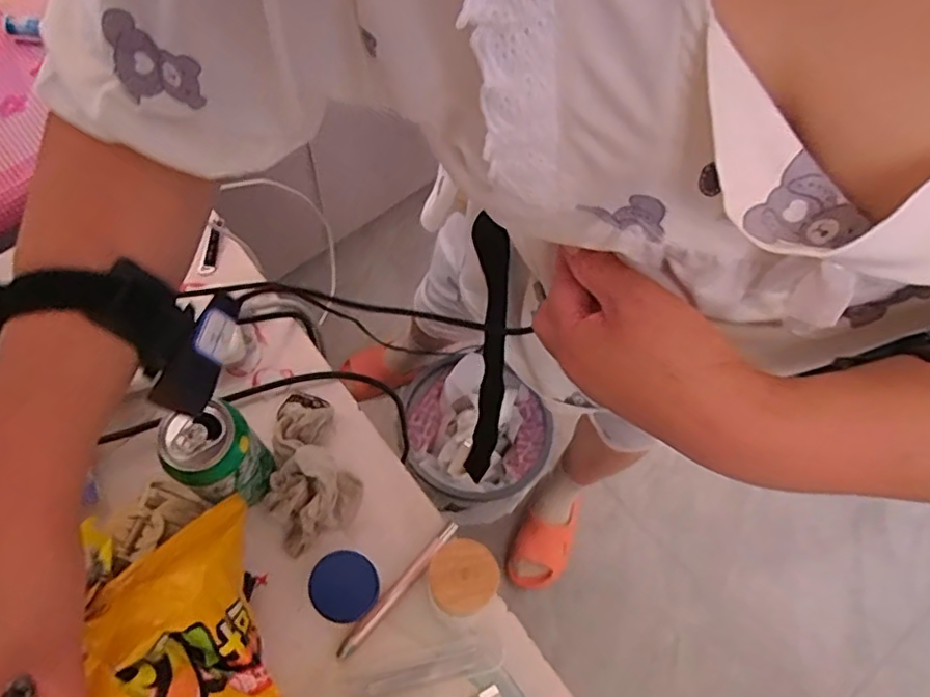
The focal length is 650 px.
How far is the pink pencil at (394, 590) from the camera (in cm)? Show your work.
Edge pixels: (454, 523), (337, 658)
Actual size across the view: about 14.1 cm
Size in pixels = sqrt((454 - 337)^2 + (658 - 523)^2) = 179 px
Depth = focal length * actual size / size in pixels = 650 * 14.1 / 179 = 51.2 cm
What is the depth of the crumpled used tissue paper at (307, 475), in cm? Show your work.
Edge pixels: (286, 397), (338, 530)
Actual size across the view: about 11.7 cm
Size in pixels = sqrt((338 - 286)^2 + (530 - 397)^2) = 143 px
Depth = focal length * actual size / size in pixels = 650 * 11.7 / 143 = 53.2 cm
